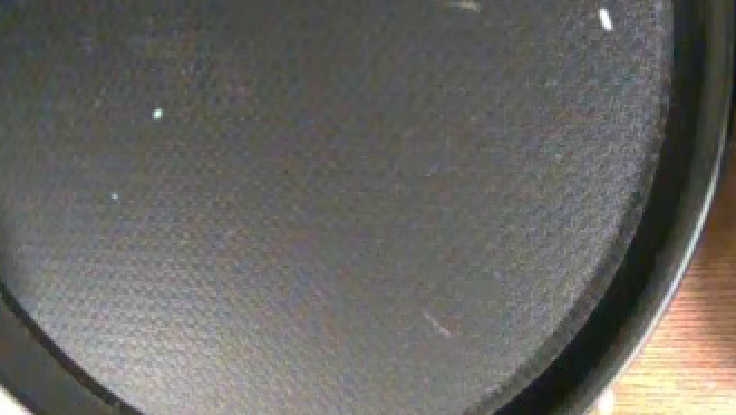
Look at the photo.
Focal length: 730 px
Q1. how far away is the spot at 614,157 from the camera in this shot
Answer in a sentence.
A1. Along the camera's viewing axis, the spot at 614,157 is 9.2 inches out.

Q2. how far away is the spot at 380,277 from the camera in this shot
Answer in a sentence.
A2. Along the camera's viewing axis, the spot at 380,277 is 10.7 inches out.

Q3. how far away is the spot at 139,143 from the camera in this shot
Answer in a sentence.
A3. Along the camera's viewing axis, the spot at 139,143 is 11.8 inches out.

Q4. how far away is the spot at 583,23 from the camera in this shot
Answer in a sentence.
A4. Along the camera's viewing axis, the spot at 583,23 is 9.0 inches out.

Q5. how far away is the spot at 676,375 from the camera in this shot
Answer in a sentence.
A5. Along the camera's viewing axis, the spot at 676,375 is 9.5 inches out.

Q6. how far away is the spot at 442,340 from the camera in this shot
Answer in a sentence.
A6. Along the camera's viewing axis, the spot at 442,340 is 10.6 inches out.

